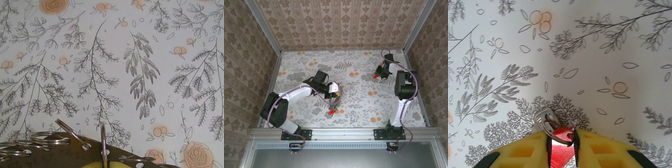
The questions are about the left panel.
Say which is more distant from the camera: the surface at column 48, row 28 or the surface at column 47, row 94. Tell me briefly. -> The more distant is the surface at column 48, row 28.
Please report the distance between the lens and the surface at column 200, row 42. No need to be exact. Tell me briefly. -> Roughly 10 inches.
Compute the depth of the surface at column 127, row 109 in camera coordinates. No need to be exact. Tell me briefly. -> 8 inches, roughly.
